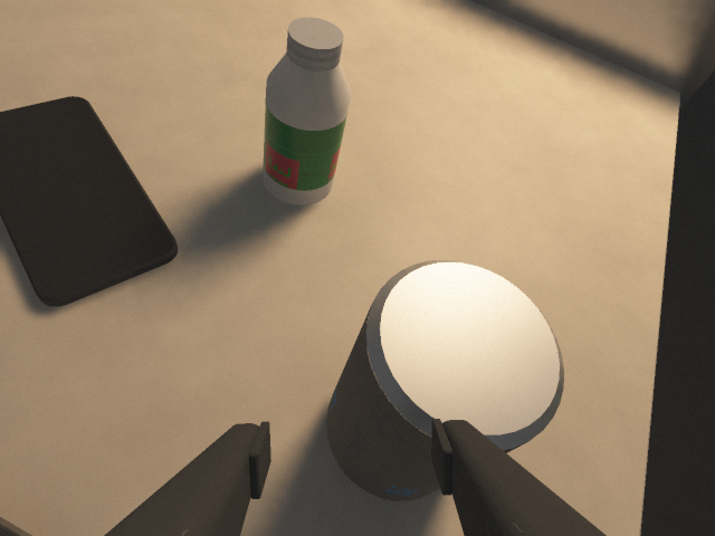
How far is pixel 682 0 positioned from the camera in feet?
1.543

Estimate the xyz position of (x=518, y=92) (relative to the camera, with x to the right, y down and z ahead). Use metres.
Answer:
(0.159, -0.173, 0.465)

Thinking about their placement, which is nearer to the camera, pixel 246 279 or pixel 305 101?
pixel 305 101

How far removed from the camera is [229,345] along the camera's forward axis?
264mm

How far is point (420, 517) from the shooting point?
23.3 cm

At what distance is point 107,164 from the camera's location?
0.308 meters

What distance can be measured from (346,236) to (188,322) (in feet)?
0.384

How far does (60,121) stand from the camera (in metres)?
0.321

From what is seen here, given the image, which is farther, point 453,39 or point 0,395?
point 453,39

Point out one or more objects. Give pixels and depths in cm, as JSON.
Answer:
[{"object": "bottle", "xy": [305, 114], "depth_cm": 26.8}, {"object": "can", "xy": [442, 371], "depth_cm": 15.8}, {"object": "phone", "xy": [75, 203], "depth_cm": 28.7}]

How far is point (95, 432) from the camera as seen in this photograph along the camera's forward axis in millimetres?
227

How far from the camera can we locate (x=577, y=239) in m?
0.365

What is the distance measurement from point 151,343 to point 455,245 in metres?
0.207

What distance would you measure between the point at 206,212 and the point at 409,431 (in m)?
0.215

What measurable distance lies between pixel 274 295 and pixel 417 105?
0.769 feet

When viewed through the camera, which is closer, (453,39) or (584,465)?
(584,465)

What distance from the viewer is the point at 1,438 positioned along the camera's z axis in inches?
8.60

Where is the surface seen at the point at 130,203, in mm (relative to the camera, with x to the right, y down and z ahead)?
(-142, -40, 295)
